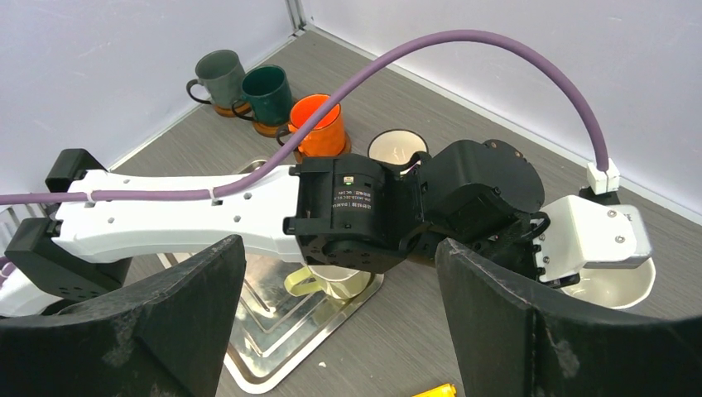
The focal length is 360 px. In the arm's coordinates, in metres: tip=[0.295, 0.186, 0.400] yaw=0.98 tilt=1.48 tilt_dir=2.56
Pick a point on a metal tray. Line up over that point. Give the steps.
Metal tray: at (284, 322)
Going straight down, the gripper lands at: (375, 383)
Gap right in the image ≈ -0.127 m
Gap up in the image ≈ 0.082 m
Image right, in the arm's axes = (cos(yaw), sin(yaw)) = (cos(0.98), sin(0.98)) = (0.557, 0.830)
Image up, in the arm's axes = (-sin(yaw), cos(yaw)) = (-0.830, 0.557)
Move = gap right × image right + gap up × image up = -0.127 × (0.557, 0.830) + 0.082 × (-0.830, 0.557) = (-0.139, -0.060) m
New position = tip + move = (0.295, 0.186) + (-0.139, -0.060) = (0.156, 0.126) m
Length of the move = √((-0.139)² + (-0.060)²) = 0.151 m
Lined up to begin with (within 0.02 m)? 0.151 ≥ 0.02, so no
